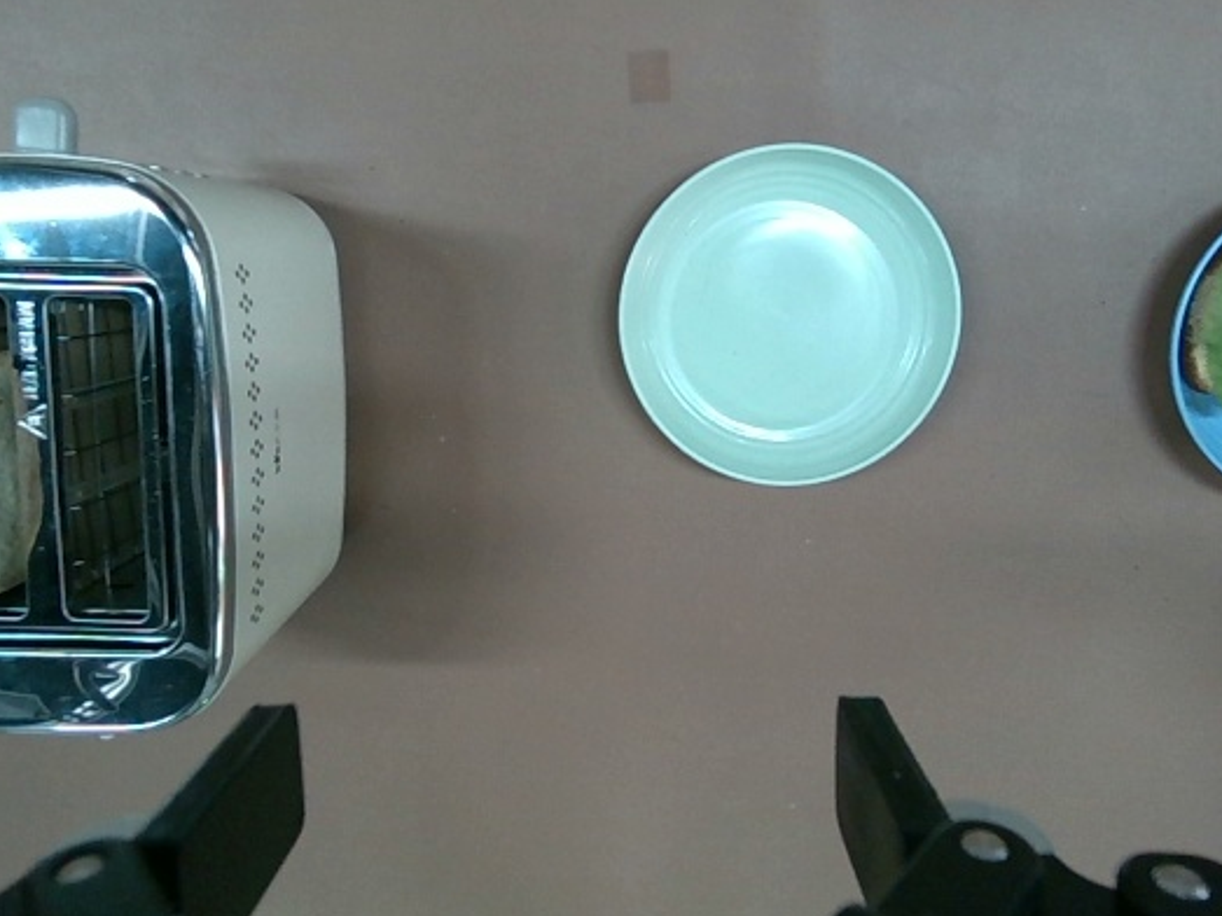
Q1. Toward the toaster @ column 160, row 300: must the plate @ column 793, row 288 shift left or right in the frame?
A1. Left.

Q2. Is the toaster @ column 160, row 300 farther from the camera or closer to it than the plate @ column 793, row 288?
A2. Closer.

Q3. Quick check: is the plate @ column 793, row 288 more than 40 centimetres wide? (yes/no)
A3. No.

